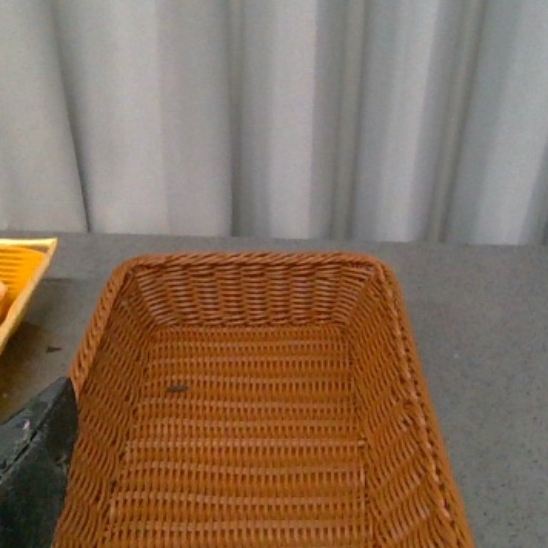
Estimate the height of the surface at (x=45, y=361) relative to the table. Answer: 0.0 in
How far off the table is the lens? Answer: 13.2 in
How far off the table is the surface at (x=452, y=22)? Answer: 9.6 in
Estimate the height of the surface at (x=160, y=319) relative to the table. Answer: 0.7 in
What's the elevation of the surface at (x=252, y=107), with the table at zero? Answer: 5.9 in
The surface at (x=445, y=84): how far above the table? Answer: 7.2 in
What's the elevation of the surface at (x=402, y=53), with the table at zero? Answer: 8.3 in
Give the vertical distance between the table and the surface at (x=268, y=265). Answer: 2.4 in
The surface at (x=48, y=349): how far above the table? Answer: 0.0 in
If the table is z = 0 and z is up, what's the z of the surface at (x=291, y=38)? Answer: 8.9 in
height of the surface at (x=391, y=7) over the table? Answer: 10.0 in
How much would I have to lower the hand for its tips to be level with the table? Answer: 10.5 in
